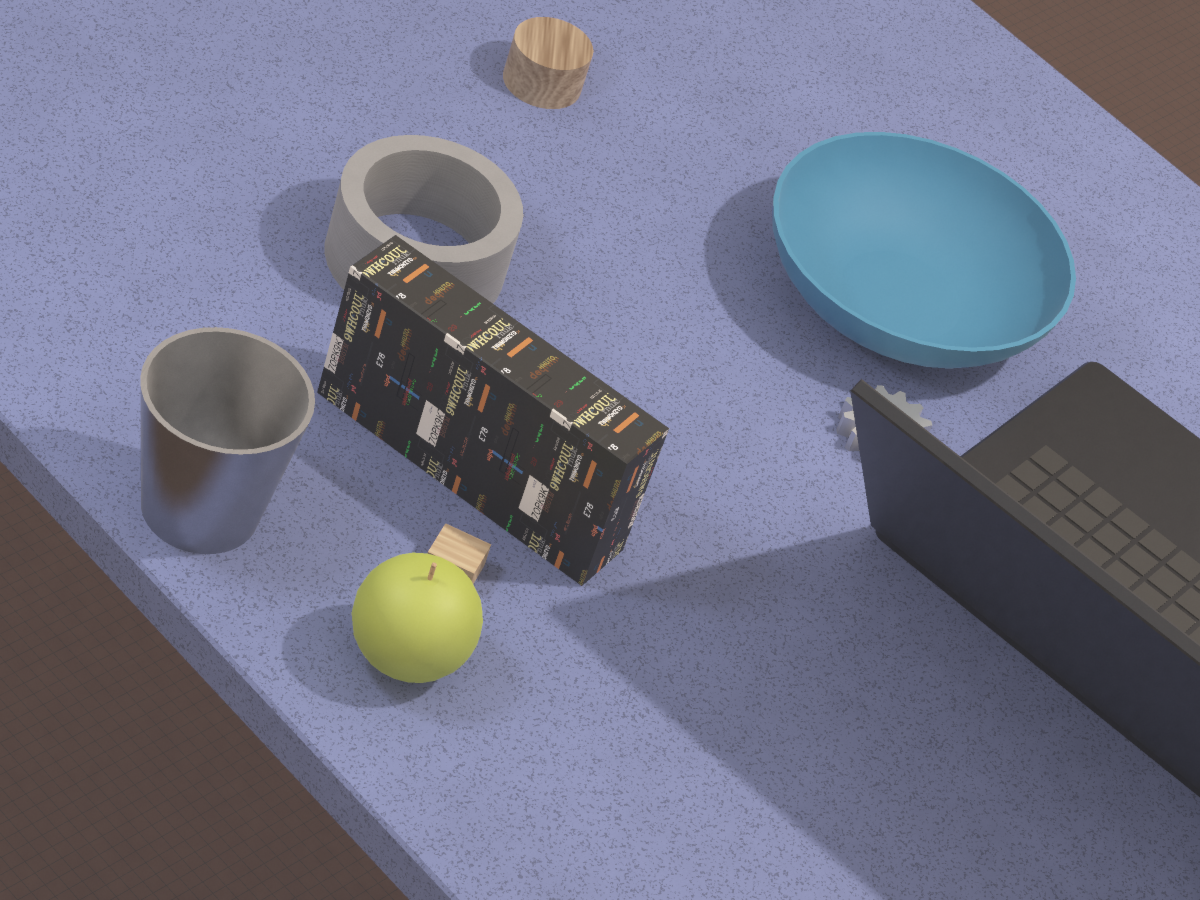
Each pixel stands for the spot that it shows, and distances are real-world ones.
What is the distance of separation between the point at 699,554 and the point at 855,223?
293 millimetres

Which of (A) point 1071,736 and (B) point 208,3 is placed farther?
(B) point 208,3

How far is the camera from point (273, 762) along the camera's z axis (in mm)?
2310

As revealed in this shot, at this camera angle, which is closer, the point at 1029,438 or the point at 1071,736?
the point at 1071,736

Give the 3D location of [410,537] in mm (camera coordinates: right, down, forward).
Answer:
(-96, 44, 1601)

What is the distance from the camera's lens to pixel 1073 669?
5.260 ft

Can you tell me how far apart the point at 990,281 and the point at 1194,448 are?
0.157m

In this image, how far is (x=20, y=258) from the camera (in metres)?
1.670

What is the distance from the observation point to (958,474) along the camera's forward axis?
1.478 meters

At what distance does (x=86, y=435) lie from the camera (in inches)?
62.78

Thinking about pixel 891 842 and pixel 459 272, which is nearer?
pixel 891 842

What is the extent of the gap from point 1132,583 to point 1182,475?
0.327ft

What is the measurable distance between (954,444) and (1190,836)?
10.72 inches

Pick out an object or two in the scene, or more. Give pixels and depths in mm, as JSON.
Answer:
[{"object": "box", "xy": [490, 409], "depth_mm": 1582}]

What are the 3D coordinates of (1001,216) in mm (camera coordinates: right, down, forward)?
(235, -137, 1853)

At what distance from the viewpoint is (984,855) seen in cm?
155.0

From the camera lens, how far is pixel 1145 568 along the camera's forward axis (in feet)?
5.579

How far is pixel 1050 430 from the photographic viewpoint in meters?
1.760
